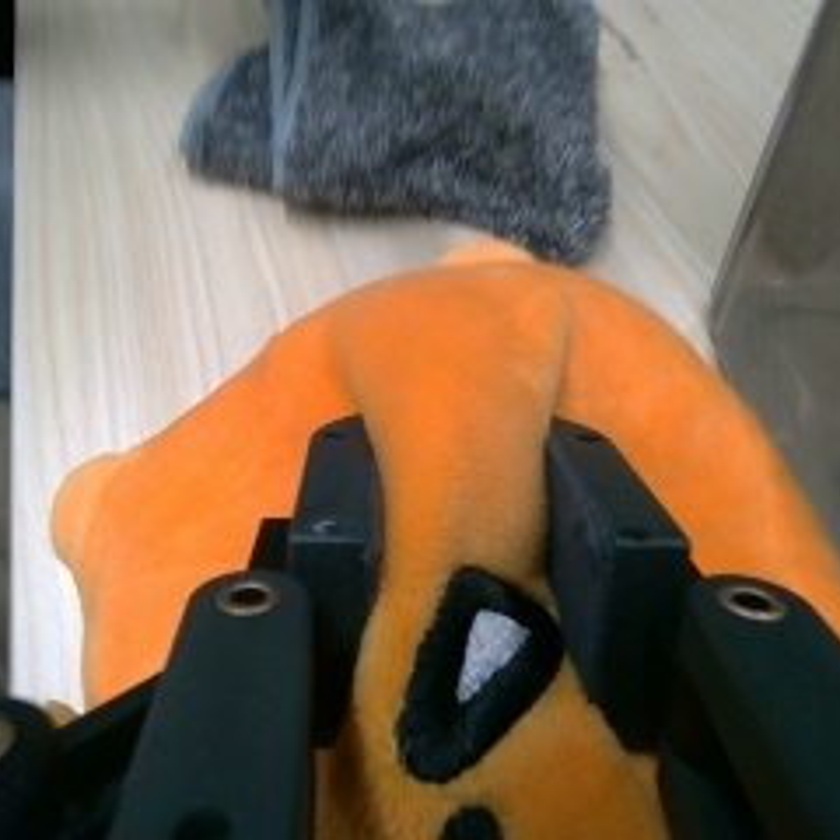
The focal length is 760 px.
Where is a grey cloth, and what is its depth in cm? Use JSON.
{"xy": [411, 106], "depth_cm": 24.8}
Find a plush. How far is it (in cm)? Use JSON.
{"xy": [474, 348], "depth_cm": 11.6}
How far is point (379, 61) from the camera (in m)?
0.250
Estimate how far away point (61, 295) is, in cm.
24.4
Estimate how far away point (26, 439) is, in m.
0.212
